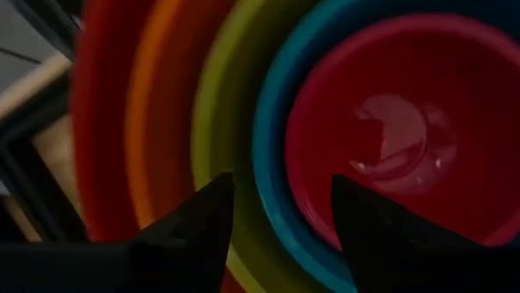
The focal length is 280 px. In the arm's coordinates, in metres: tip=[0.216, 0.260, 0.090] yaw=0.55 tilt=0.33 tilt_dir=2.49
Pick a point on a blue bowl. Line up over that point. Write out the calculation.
Blue bowl: at (496, 2)
Going straight down, the gripper lands at: (290, 175)
Gap right in the picture ≈ 0.085 m
Gap up in the picture ≈ 0.075 m
Picture right, in the arm's axes = (cos(yaw), sin(yaw)) = (cos(0.55), sin(0.55)) = (0.853, 0.523)
Picture up, in the arm's axes = (-sin(yaw), cos(yaw)) = (-0.523, 0.853)
Move = gap right × picture right + gap up × picture up = 0.085 × (0.853, 0.523) + 0.075 × (-0.523, 0.853) = (0.033, 0.108) m
New position = tip + move = (0.216, 0.260) + (0.033, 0.108) = (0.249, 0.368) m
Length of the move = √(0.033² + 0.108²) = 0.113 m
Lined up before the move (within 0.02 m)? 0.113 ≥ 0.02, so no
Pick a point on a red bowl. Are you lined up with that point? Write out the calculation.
Red bowl: at (413, 117)
Going straight down, the gripper lands at: (290, 175)
Gap right in the picture ≈ 0.063 m
Gap up in the picture ≈ 0.028 m
Picture right, in the arm's axes = (cos(yaw), sin(yaw)) = (cos(0.55), sin(0.55)) = (0.853, 0.523)
Picture up, in the arm's axes = (-sin(yaw), cos(yaw)) = (-0.523, 0.853)
Move = gap right × picture right + gap up × picture up = 0.063 × (0.853, 0.523) + 0.028 × (-0.523, 0.853) = (0.039, 0.057) m
New position = tip + move = (0.216, 0.260) + (0.039, 0.057) = (0.255, 0.317) m
Length of the move = √(0.039² + 0.057²) = 0.069 m
Lined up (within 0.02 m)? 0.069 ≥ 0.02, so no
